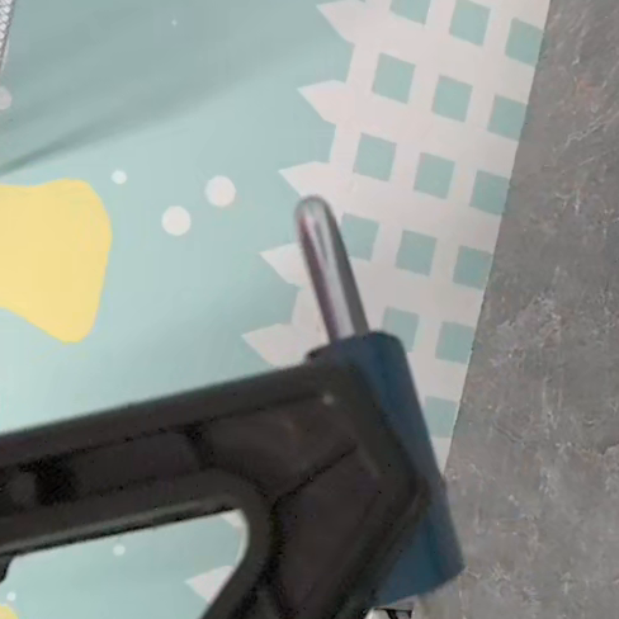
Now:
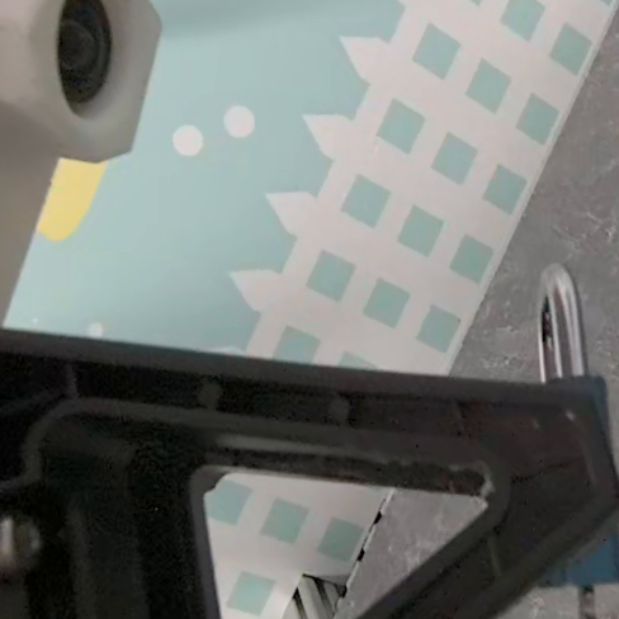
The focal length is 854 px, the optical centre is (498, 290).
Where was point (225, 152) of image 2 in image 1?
[212, 223]
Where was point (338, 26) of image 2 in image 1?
[293, 78]
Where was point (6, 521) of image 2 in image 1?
moved
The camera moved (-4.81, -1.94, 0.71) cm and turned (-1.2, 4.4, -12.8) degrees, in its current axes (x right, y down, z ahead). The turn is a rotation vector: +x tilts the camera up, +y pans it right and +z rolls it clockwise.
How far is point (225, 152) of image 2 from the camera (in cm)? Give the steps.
Match in image 1: (212, 223)
Lens distortion: small, but non-square pixels can throw off triangulation
Depth ≈ 60.9 cm
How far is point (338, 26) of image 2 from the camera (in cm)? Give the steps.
Match in image 1: (293, 78)
Lens distortion: small, but non-square pixels can throw off triangulation
Depth ≈ 62.3 cm
